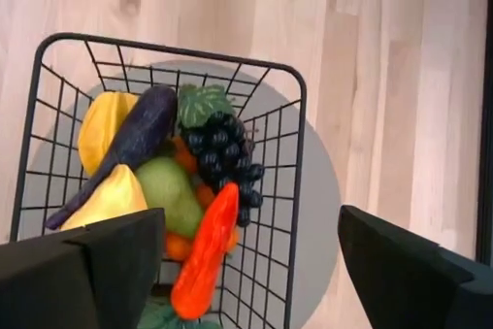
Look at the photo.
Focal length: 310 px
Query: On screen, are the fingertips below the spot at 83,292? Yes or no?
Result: No
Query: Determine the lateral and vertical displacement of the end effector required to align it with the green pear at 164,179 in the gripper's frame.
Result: 5.5 centimetres to the left and 5.1 centimetres down
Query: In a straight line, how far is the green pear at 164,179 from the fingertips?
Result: 19.5 centimetres
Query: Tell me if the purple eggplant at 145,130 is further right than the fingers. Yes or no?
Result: No
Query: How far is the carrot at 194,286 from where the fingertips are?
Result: 21.7 centimetres
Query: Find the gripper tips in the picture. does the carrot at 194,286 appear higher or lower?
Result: Lower
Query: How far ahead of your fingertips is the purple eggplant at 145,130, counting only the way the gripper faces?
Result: 19.4 centimetres
